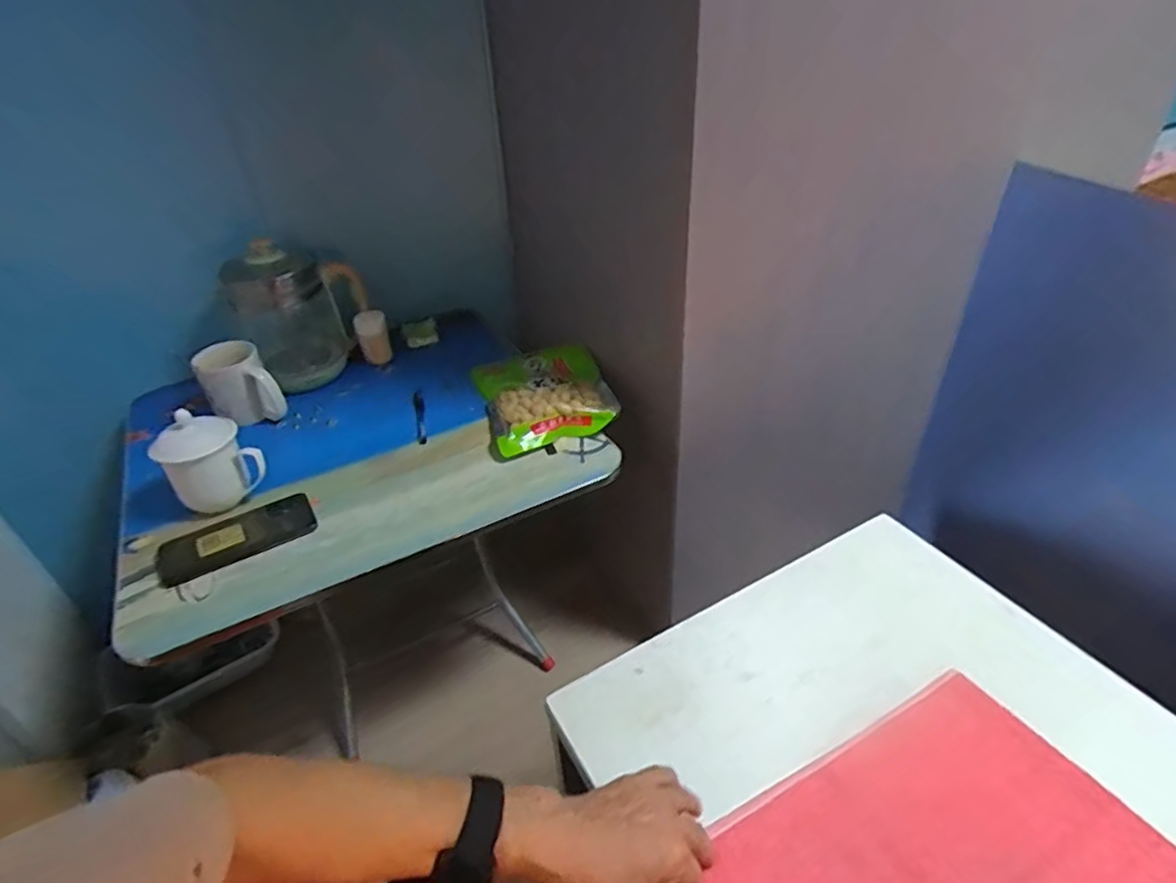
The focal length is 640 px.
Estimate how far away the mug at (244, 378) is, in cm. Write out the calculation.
Edge pixels: (217, 343), (259, 423)
True size across the view ≈ 12.6 cm
Size in the image = sqrt((259 - 217)^2 + (423 - 343)^2) = 90 px
Depth = focal length * true size / size in the image = 640 * 12.6 / 90 = 89.6 cm
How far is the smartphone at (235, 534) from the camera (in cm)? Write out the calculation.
Edge pixels: (156, 570), (313, 510)
True size across the view ≈ 19.2 cm
Size in the image = sqrt((313 - 156)^2 + (570 - 510)^2) = 168 px
Depth = focal length * true size / size in the image = 640 * 19.2 / 168 = 73.1 cm
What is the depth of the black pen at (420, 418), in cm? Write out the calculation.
Edge pixels: (417, 391), (423, 444)
True size across the view ≈ 7.7 cm
Size in the image = sqrt((423 - 417)^2 + (444 - 391)^2) = 53 px
Depth = focal length * true size / size in the image = 640 * 7.7 / 53 = 93.0 cm
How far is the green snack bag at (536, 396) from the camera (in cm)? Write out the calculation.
Edge pixels: (491, 438), (618, 401)
True size across the view ≈ 19.3 cm
Size in the image = sqrt((618 - 491)^2 + (438 - 401)^2) = 132 px
Depth = focal length * true size / size in the image = 640 * 19.3 / 132 = 93.6 cm
